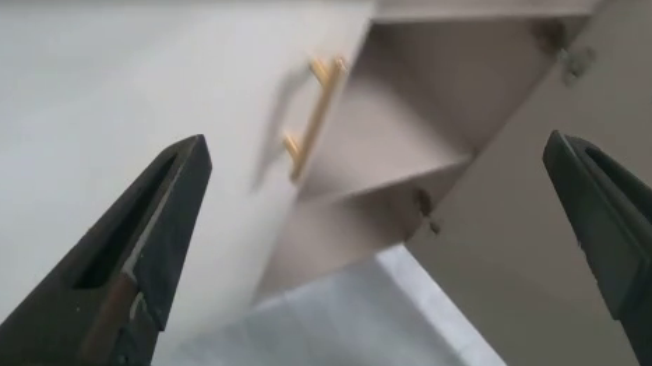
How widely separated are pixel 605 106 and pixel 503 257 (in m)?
0.313

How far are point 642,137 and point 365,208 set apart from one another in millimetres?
540

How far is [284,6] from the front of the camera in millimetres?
267

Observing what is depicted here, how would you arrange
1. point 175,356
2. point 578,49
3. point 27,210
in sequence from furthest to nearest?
point 175,356 → point 578,49 → point 27,210

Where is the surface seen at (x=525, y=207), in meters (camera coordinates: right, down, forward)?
(0.317, 0.038, 0.710)

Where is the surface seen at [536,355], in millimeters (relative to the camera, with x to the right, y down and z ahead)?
(373, 304, 793)

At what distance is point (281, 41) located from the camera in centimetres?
29.0

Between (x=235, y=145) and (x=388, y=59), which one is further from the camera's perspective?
(x=388, y=59)

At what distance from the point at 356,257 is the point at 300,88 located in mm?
602

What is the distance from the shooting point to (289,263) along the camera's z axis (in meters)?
0.845

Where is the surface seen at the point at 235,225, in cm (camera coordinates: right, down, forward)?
(-9.3, 4.3, 47.7)

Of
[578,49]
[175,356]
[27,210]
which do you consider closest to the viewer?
[27,210]

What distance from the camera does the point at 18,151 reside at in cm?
25.4

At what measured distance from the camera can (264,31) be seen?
0.275 meters

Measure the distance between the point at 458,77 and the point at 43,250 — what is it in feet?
2.098

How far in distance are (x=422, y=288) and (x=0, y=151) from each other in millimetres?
931

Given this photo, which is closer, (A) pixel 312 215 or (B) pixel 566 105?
(B) pixel 566 105

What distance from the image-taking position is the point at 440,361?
97.6 cm

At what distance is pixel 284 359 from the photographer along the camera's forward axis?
0.874 m

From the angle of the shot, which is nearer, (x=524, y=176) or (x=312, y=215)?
(x=524, y=176)

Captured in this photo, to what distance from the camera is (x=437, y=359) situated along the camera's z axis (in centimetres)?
97.5

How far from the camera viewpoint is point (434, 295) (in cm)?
105.1

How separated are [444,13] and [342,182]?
315 millimetres
